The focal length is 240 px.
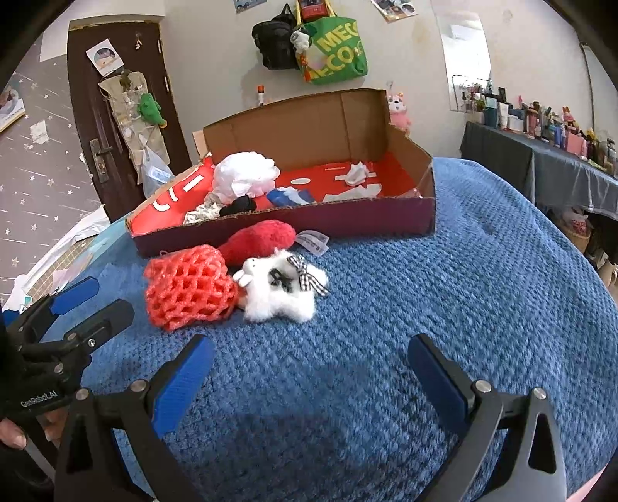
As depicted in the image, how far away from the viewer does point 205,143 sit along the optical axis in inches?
15.99

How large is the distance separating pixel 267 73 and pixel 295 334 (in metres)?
1.465

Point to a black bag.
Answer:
(275,41)

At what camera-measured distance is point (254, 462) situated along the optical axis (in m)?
0.083

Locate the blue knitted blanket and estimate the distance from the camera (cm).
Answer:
(425, 309), 13.7 cm

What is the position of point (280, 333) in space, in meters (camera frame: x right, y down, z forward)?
(-0.019, 0.042, 0.147)

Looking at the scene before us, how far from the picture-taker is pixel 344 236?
0.700ft

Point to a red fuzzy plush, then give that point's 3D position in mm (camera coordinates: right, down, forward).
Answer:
(257,240), at (-40, -21, 177)

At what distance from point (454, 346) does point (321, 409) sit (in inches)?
3.19

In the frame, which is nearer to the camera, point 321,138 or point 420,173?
point 420,173

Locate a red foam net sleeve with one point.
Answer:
(187, 288)

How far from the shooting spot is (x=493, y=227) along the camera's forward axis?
19.0cm

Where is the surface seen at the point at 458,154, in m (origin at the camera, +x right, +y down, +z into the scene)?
(0.868, -0.666, 1.066)

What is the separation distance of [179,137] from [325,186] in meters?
1.602

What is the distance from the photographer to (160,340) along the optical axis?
0.515 feet

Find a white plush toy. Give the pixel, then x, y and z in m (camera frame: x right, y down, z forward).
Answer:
[282,295], at (-0.018, 0.018, 0.154)

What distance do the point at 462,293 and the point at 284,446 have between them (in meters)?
0.144

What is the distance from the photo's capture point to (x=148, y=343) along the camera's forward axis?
0.155 m

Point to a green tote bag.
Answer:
[336,50]

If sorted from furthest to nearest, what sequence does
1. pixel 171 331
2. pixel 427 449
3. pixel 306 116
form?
pixel 306 116
pixel 171 331
pixel 427 449

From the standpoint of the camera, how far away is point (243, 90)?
109.7 cm

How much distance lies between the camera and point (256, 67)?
3.236 ft

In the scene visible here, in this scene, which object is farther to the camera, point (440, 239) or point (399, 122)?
point (399, 122)
